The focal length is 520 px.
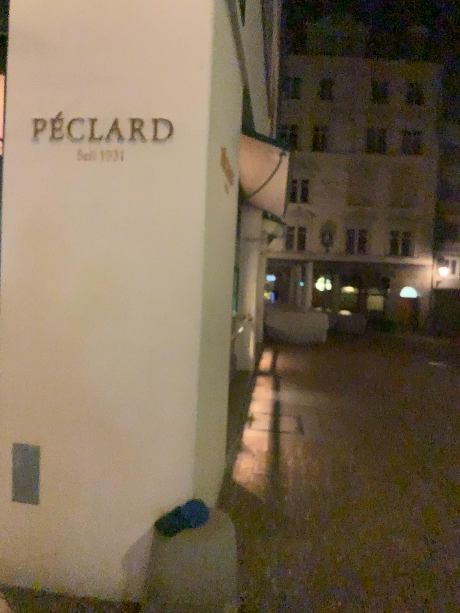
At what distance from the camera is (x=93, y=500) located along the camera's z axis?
2.49 m

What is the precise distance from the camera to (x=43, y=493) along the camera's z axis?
99.6 inches

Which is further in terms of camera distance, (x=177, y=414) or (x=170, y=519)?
(x=177, y=414)

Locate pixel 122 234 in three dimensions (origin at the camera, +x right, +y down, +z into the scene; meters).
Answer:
(-0.50, -0.30, 2.41)

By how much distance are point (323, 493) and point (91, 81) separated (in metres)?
3.17

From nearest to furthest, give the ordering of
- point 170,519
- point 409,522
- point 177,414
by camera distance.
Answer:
point 170,519
point 177,414
point 409,522

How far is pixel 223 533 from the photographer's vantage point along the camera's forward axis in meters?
2.33

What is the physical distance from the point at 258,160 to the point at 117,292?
7.29 ft

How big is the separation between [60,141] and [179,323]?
3.39 feet

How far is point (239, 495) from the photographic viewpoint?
3.70 meters

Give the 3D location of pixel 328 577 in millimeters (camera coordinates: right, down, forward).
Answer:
(537, 1503, 2807)

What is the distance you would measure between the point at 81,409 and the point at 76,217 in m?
0.91

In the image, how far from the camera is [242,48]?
356cm

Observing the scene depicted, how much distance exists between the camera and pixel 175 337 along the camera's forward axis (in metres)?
2.40

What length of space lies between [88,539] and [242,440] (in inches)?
96.7

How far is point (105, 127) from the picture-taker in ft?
7.89

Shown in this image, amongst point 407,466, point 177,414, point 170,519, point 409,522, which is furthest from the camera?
point 407,466

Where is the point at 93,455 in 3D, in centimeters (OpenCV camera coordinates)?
(-65, 74, 248)

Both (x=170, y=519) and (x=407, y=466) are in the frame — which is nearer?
(x=170, y=519)

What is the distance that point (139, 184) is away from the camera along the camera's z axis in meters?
2.39

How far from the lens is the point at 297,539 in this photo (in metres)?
3.17

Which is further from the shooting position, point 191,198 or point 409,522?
point 409,522

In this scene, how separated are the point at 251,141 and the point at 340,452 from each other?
286 centimetres
